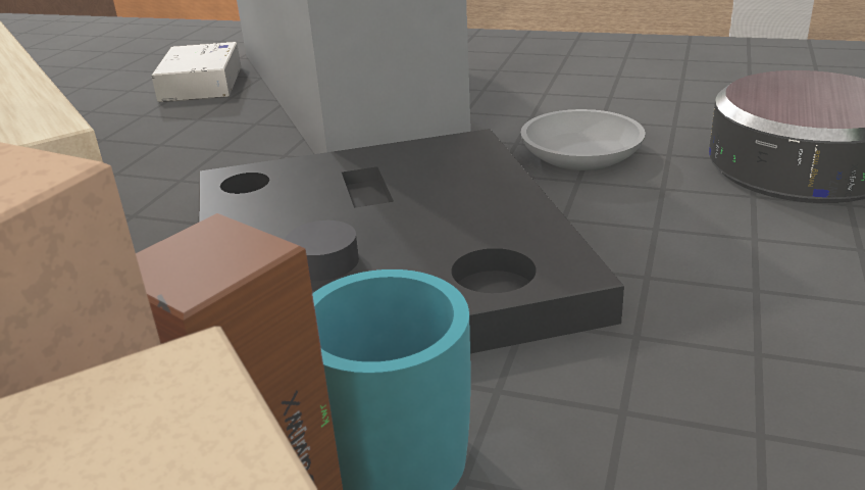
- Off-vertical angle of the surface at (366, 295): 0 deg
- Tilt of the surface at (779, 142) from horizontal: 89 deg
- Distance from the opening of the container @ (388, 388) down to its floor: 4.6 cm
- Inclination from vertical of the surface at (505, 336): 0 deg
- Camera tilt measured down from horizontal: 30 deg
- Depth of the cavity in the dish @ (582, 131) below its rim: 1.0 cm
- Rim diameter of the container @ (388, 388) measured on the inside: 3.8 cm
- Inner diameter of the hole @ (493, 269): 3.1 cm
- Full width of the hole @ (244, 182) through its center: 2.2 cm
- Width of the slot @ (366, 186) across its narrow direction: 1.7 cm
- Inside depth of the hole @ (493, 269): 1.0 cm
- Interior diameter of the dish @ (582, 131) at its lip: 5.6 cm
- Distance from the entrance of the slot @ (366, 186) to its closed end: 0.7 cm
